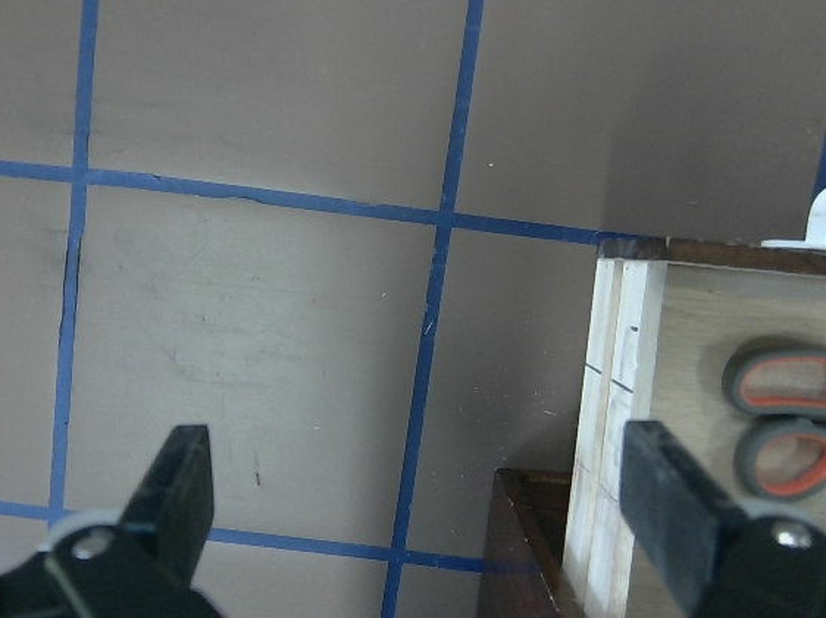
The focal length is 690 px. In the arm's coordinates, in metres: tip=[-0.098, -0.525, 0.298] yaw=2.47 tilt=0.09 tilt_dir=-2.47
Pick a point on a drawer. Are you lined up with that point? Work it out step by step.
Drawer: at (521, 554)
Where the gripper would land: (386, 270)
Offset right in the image: about 0.072 m
Offset up in the image: about -0.150 m
Image right, in the arm's axes = (cos(yaw), sin(yaw)) = (cos(2.47), sin(2.47)) = (-0.783, 0.622)
Image up, in the arm's axes = (-sin(yaw), cos(yaw)) = (-0.622, -0.783)
Move = offset right * image right + offset up * image up = 0.072 * (-0.783, 0.622) + (-0.150) * (-0.622, -0.783) = (0.037, 0.162) m
Target = tip + move = (-0.098, -0.525) + (0.037, 0.162) = (-0.061, -0.363) m
Length of the move = sqrt(0.037^2 + 0.162^2) = 0.166 m
Lined up (within 0.02 m)? 0.166 >= 0.02, so no
